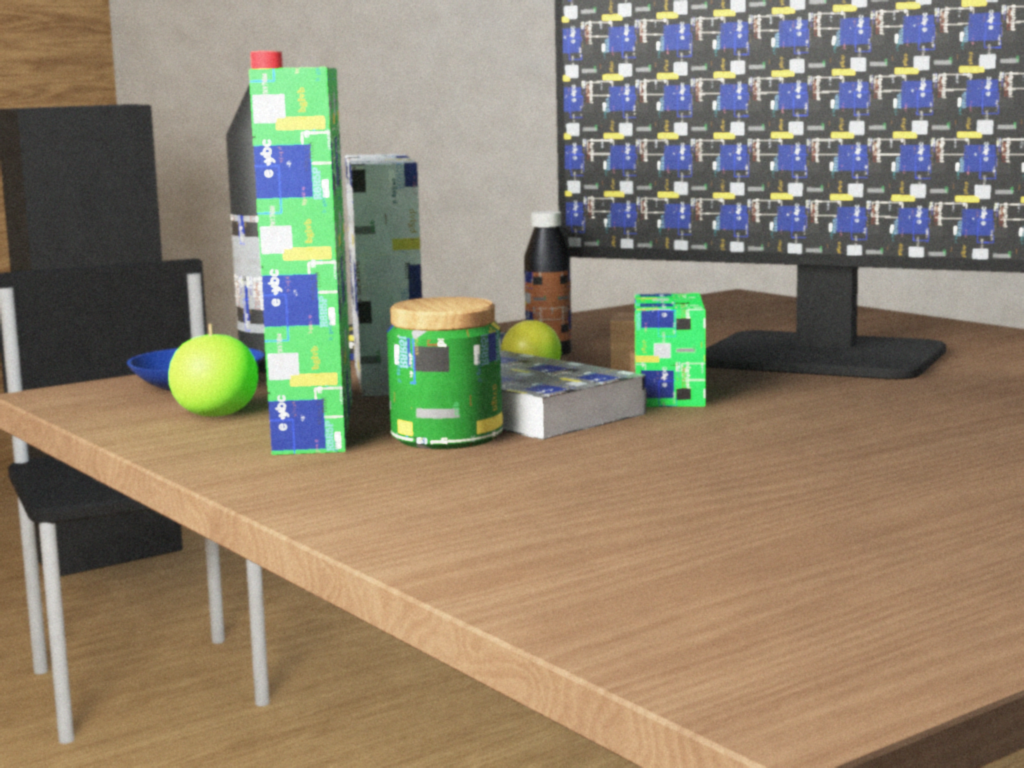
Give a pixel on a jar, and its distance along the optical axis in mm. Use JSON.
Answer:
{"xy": [444, 372], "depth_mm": 1177}

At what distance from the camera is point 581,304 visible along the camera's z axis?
4.832 metres

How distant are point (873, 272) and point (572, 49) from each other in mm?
3077

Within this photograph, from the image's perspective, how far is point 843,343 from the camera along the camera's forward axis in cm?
151.6

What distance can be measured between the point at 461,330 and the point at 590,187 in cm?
46.1

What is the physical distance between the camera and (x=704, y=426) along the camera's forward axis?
49.16 inches

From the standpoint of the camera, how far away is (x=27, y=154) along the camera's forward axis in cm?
365.8

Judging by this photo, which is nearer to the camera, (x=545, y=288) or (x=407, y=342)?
(x=407, y=342)

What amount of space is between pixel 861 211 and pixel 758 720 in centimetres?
87.5

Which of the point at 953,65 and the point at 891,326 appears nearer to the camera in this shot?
the point at 953,65

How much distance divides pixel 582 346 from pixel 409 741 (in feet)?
4.793

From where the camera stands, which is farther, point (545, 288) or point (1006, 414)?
point (545, 288)

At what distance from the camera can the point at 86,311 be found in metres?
3.159

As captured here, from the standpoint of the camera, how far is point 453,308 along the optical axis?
1.188 meters

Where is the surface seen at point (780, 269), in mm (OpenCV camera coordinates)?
(802, -342, 4581)

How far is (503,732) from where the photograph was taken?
9.505 ft

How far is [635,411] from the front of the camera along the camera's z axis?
129.1 centimetres

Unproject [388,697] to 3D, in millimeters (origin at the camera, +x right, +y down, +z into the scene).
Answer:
(-247, 628, 3072)
